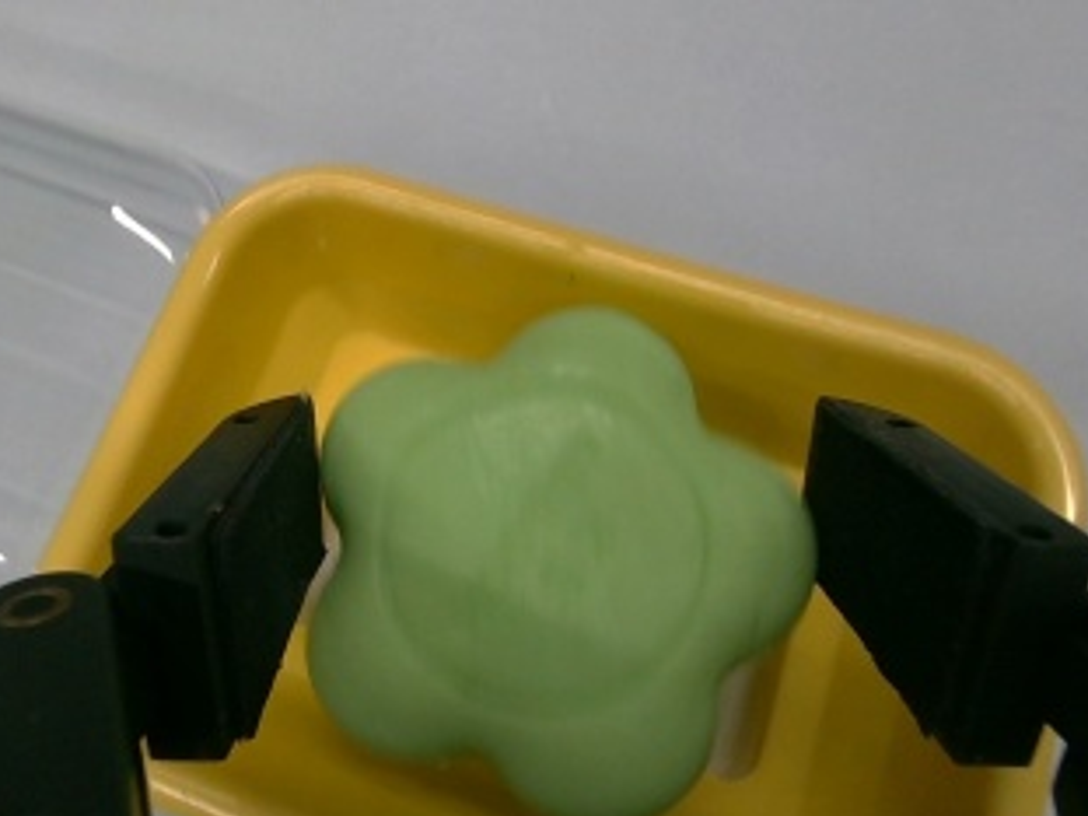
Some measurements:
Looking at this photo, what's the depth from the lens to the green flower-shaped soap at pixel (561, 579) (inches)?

It's roughly 3.5 in from the lens.

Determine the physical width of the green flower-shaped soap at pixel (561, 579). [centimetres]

5.6 cm wide.

